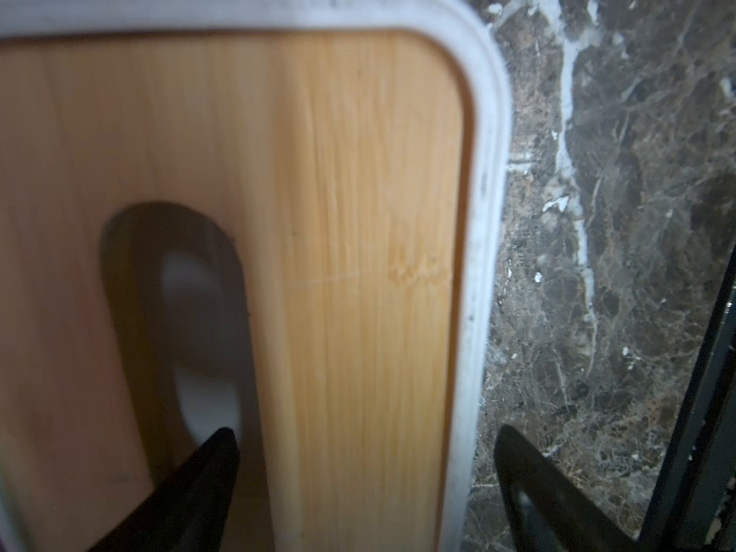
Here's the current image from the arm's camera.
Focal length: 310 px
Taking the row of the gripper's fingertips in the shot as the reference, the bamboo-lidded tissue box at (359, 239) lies above it.
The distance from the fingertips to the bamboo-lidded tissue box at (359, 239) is 6.6cm.
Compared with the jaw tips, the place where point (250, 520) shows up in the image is lower.
